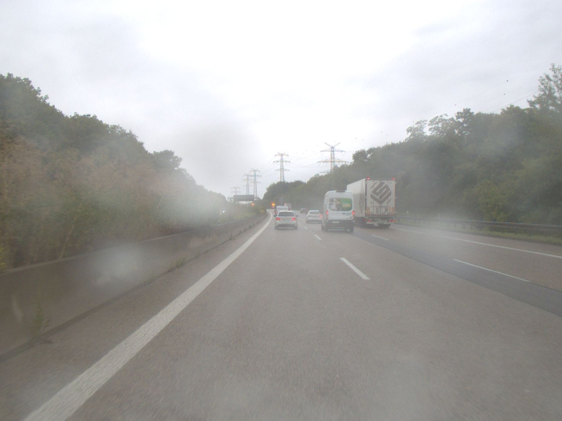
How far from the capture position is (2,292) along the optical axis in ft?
21.4

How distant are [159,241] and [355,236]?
3577cm

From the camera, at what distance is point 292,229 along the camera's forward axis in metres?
45.0

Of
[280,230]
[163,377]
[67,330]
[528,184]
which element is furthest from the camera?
[280,230]

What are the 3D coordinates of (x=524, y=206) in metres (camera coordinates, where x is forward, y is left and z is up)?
(41.00, -16.73, 0.26)

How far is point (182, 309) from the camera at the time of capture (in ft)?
31.5

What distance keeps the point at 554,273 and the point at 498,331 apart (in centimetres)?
782

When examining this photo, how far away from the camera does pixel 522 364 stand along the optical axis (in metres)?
6.08

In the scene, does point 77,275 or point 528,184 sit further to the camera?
point 528,184

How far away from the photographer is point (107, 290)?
32.2 ft

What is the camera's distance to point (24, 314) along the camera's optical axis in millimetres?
6951

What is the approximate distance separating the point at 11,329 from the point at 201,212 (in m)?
13.5

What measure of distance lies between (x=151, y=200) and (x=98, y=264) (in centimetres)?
583

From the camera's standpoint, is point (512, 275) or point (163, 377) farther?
point (512, 275)

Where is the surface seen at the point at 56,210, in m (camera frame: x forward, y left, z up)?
(8.20, 2.99, 0.00)

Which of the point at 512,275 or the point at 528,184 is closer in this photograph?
the point at 512,275

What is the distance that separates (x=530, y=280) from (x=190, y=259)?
9.29 meters

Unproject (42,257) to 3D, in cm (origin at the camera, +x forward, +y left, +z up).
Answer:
(826, 319, -61)

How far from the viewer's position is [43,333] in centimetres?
708

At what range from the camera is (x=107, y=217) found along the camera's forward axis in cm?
994

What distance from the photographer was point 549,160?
3645 cm

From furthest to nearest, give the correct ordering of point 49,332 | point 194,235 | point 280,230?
point 280,230
point 194,235
point 49,332

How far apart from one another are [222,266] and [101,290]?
7.01 m
